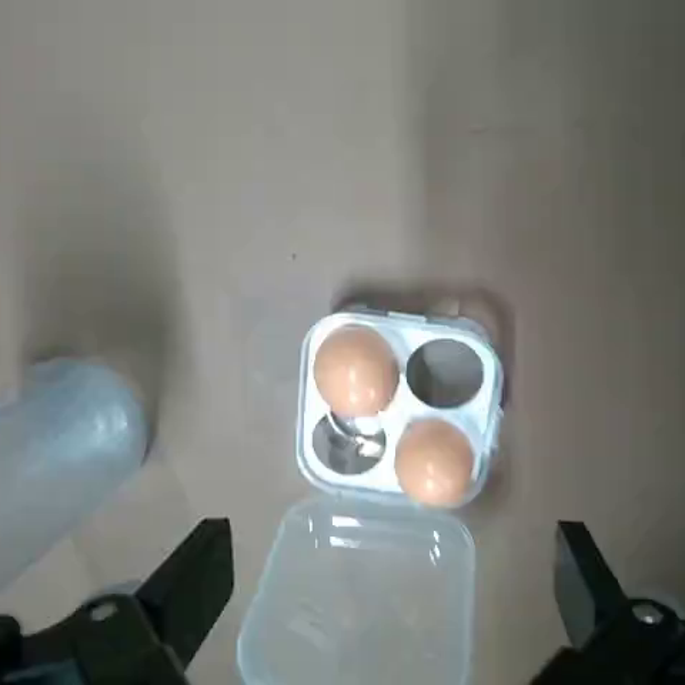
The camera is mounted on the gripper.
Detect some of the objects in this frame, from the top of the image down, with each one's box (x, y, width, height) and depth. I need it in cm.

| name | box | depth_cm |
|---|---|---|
| clear plastic egg carton | [297, 308, 207, 199] | 30.7 |
| brown egg | [314, 325, 86, 93] | 26.4 |
| brown egg | [395, 420, 79, 87] | 28.0 |

